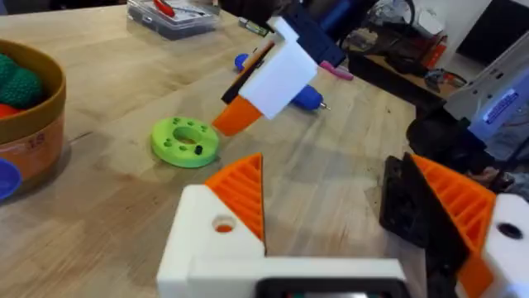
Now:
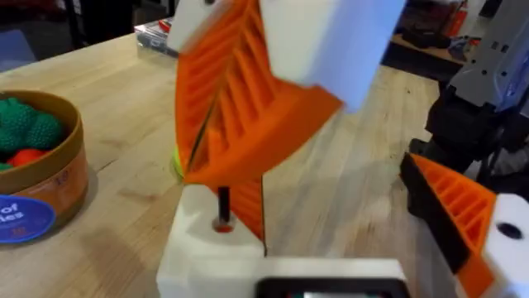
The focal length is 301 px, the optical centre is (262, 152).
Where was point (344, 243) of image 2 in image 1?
[318, 247]
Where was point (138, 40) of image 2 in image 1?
[129, 13]
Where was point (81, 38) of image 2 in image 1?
[60, 2]
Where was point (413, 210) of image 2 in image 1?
[386, 221]
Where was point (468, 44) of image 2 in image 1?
[442, 76]
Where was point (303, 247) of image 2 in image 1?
[279, 246]
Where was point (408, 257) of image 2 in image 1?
hidden
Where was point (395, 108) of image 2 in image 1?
[375, 124]
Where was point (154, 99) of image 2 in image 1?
[140, 76]
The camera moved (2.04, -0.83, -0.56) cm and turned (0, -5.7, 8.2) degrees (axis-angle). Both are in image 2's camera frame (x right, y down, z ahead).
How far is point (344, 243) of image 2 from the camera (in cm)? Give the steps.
Match in image 1: (318, 247)
Lens distortion: small
With the camera's turn undone = (318, 247) rotated by (0, 5.7, -8.2) degrees = (363, 238)
Disparity in x = 363 - 344 = 19 px
Pixels from centre = 363 - 262 = 101 px
Depth = (focal length * move right - pixels from centre * move ahead) / disparity = (301 * 2.04 - 101 * (-0.56)) / 19 = (614.04 - (-56.56)) / 19 = 670.6 / 19 = 35.3 cm
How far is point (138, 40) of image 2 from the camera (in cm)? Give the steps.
Match in image 1: (129, 13)
Lens distortion: small
With the camera's turn undone = (129, 13) rotated by (0, 5.7, -8.2) degrees = (146, 36)
Disparity in x = 146 - 138 = 8 px, too small to triangulate
Estimated depth ~ 71.1 cm
